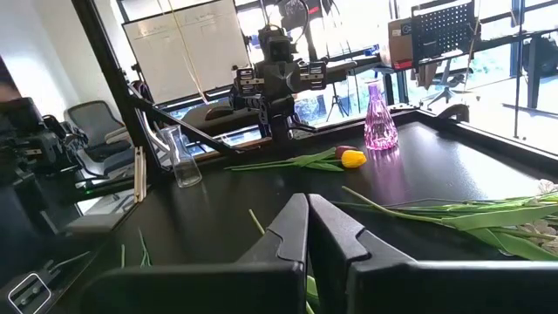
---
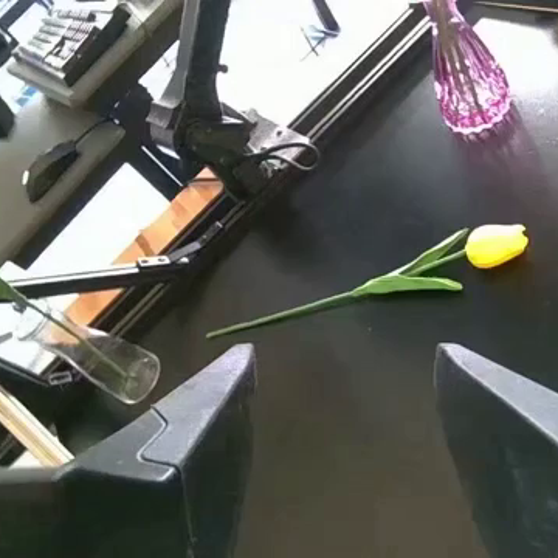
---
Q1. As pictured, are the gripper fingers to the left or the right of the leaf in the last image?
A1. Left

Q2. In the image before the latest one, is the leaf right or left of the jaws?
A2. Right

